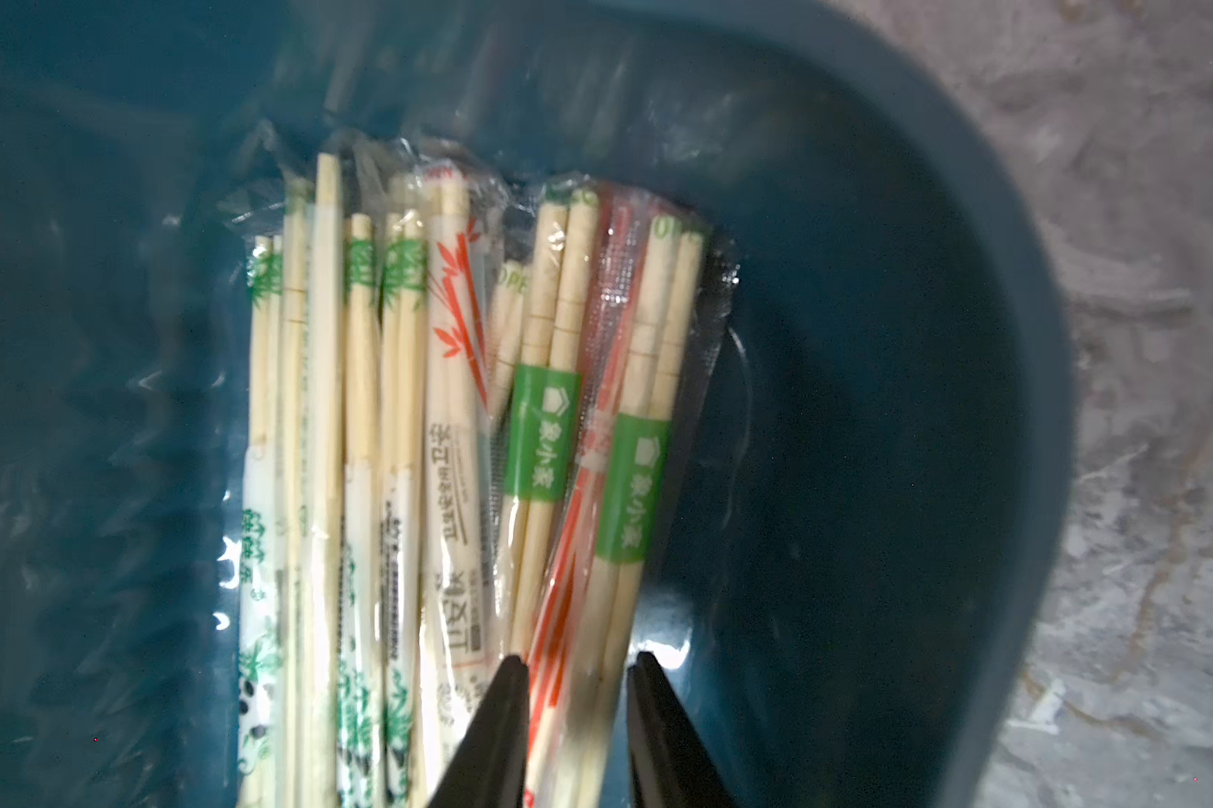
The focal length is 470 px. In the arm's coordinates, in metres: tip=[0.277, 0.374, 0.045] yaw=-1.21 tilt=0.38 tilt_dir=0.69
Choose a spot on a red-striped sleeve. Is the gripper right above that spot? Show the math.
Red-striped sleeve: at (597, 436)
Spot straight below the gripper: (587, 682)
Offset right in the picture ≈ 0.001 m
Offset up in the picture ≈ 0.047 m
Picture right, in the arm's axes = (cos(yaw), sin(yaw)) = (cos(-1.21), sin(-1.21)) = (0.353, -0.936)
Picture up, in the arm's axes = (-sin(yaw), cos(yaw)) = (0.936, 0.353)
Move = offset right × picture right + offset up × picture up = 0.001 × (0.353, -0.936) + 0.047 × (0.936, 0.353) = (0.044, 0.016) m
Goal = tip + move = (0.277, 0.374) + (0.044, 0.016) = (0.321, 0.390) m
Distance to move = √(0.044² + 0.016²) = 0.047 m
Lined up (within 0.02 m)? 0.047 ≥ 0.02, so no
